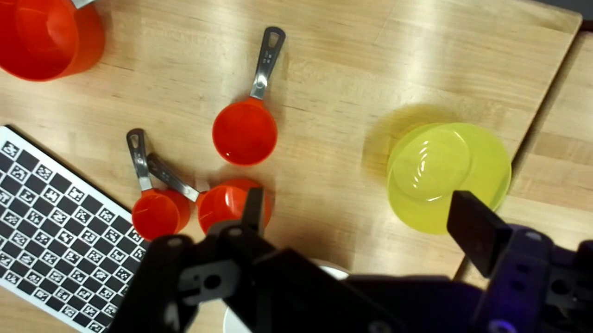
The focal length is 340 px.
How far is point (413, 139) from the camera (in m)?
0.350
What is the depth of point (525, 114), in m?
0.358
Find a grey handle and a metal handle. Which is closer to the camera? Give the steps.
Grey handle: pixel (159, 169), depth ~ 37.2 cm
Metal handle: pixel (270, 51), depth ~ 32.5 cm
Comparison: 32.5 < 37.2
Answer: metal handle
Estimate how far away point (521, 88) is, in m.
0.348
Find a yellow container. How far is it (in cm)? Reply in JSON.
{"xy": [450, 156], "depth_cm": 37.4}
